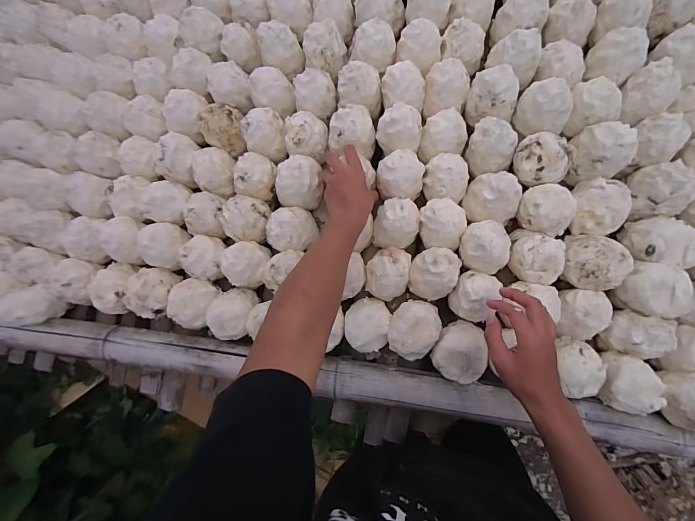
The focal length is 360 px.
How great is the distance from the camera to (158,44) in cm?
71.4

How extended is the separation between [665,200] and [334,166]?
52.6 centimetres

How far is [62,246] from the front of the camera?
0.70 meters

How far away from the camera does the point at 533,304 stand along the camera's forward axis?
47.8cm

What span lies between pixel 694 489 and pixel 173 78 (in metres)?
1.76

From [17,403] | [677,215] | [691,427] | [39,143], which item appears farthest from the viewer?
[17,403]

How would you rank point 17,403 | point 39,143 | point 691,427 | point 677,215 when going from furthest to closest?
1. point 17,403
2. point 39,143
3. point 677,215
4. point 691,427

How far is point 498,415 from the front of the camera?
56.6 centimetres

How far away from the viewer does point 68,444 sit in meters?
1.26

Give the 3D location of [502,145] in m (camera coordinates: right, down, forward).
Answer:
(0.261, -0.193, 0.597)

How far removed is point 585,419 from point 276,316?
1.697 ft

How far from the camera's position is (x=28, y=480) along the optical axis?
1156 mm

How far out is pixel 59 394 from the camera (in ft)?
4.54

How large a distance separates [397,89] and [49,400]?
160.6 cm

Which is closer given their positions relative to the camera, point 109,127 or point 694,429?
point 694,429

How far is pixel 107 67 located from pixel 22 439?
1.21 meters

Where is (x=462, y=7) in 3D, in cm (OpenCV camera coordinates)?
(21.0, -45.8, 64.2)

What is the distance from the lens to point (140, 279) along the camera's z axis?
2.175 ft

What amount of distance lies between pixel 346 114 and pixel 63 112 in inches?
22.82

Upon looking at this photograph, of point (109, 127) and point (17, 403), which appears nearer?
point (109, 127)

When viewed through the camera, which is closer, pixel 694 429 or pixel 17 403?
pixel 694 429

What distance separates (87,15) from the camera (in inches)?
29.45

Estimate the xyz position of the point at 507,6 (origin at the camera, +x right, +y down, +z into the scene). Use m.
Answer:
(0.289, -0.459, 0.640)
